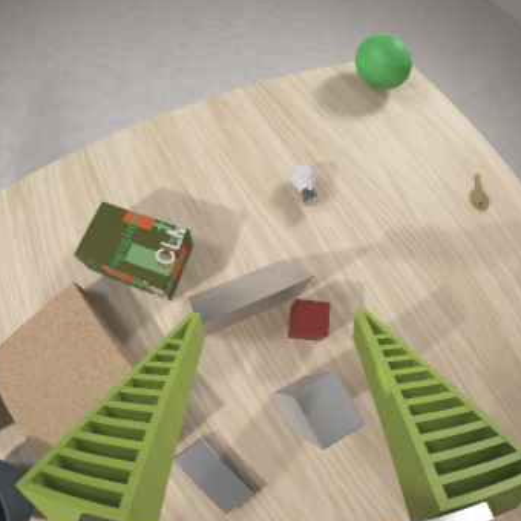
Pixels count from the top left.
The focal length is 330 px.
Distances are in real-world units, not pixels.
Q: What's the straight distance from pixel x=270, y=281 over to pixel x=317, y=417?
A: 96mm.
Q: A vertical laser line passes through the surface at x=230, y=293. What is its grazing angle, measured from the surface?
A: 34°.
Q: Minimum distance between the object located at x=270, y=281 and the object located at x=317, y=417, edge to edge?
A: 53mm.
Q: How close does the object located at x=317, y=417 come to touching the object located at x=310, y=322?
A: 26mm.
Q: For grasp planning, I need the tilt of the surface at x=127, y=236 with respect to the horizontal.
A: 0°.
